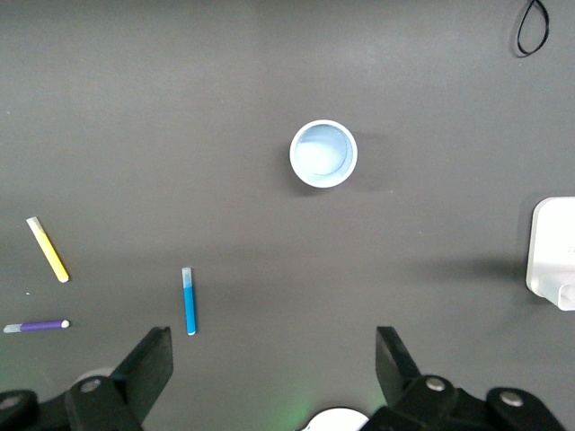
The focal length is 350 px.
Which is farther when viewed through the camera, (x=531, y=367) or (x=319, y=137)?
(x=531, y=367)

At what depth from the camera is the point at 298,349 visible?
656mm

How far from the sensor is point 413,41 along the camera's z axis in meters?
0.51

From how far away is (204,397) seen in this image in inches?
27.66

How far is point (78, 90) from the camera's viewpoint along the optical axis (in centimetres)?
57.5

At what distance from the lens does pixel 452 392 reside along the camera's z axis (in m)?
0.10

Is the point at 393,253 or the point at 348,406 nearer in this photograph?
the point at 393,253

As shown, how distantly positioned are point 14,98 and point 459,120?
736 mm

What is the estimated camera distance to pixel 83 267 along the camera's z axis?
656 millimetres

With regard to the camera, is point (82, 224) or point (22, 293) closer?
point (82, 224)

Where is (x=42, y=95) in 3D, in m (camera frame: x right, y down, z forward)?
(-0.419, -0.206, 0.583)

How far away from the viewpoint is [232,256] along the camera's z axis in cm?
62.2

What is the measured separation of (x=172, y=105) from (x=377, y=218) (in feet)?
1.27

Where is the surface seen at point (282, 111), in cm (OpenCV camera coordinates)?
(-1.2, -16.8, 55.4)

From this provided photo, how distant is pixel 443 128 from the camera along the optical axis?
539 millimetres

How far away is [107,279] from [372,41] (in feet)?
2.04

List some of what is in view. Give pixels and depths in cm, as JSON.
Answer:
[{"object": "blue cup", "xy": [323, 154], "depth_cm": 55.4}]

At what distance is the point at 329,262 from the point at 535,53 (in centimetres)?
44.3
